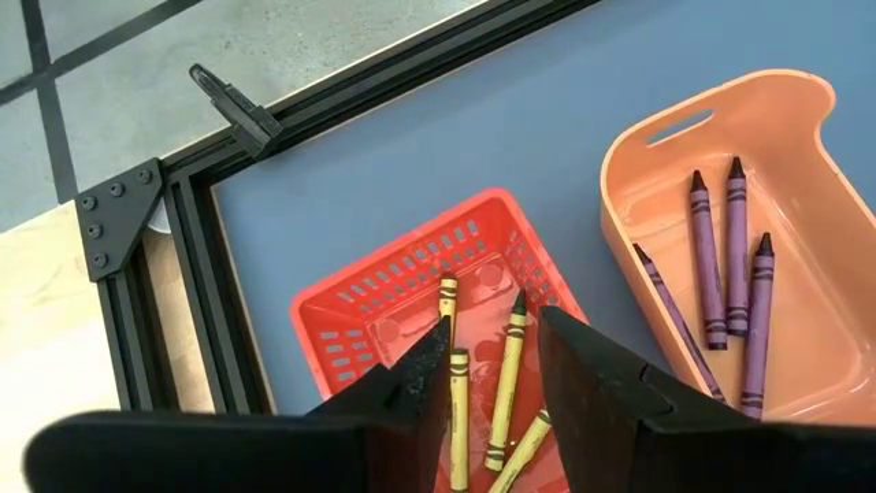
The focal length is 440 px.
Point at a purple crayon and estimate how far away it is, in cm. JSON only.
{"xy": [701, 210], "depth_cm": 22.6}
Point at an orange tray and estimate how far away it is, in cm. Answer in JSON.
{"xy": [771, 107], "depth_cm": 20.0}
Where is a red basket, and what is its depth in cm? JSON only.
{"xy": [363, 314], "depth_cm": 23.9}
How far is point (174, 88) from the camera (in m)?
1.367
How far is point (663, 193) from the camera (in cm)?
23.7
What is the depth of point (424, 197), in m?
0.266
